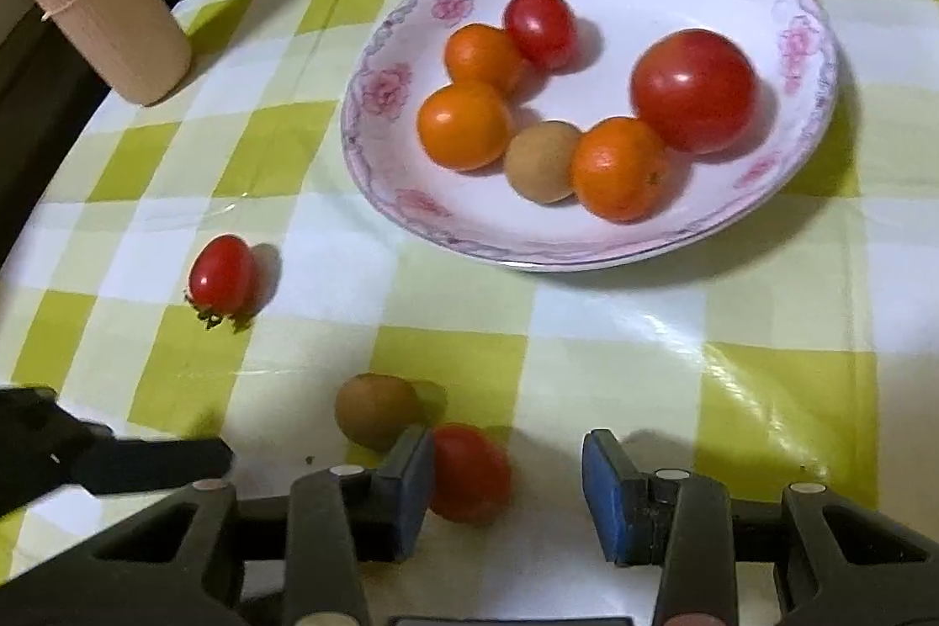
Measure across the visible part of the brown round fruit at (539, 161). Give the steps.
Real size: about 2.7 cm
Edges: (534, 201), (546, 121)
Apparent size = sqrt((546 - 534)^2 + (201 - 121)^2) = 81 px
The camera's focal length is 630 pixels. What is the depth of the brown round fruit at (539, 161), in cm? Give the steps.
Depth = focal length * real size / apparent size = 630 * 2.7 / 81 = 21.0 cm
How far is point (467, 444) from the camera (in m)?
0.153
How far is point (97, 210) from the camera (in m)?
0.304
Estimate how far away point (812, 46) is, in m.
0.189
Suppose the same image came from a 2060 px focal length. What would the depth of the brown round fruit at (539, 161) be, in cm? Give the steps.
Depth = focal length * real size / apparent size = 2060 * 2.7 / 81 = 68.7 cm
